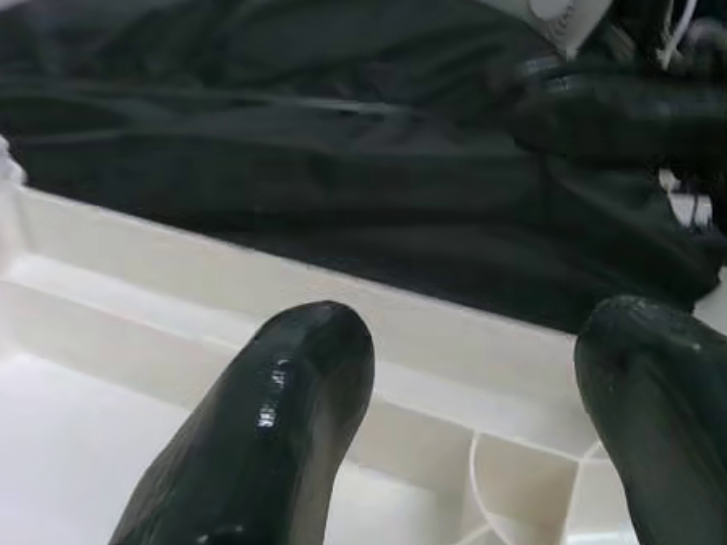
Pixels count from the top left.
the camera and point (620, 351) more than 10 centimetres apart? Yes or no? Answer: no
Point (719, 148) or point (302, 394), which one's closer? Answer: point (302, 394)
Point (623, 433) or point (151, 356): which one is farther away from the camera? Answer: point (151, 356)
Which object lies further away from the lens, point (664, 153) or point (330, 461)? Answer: point (664, 153)
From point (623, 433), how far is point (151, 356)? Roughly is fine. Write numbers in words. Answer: twenty-one centimetres
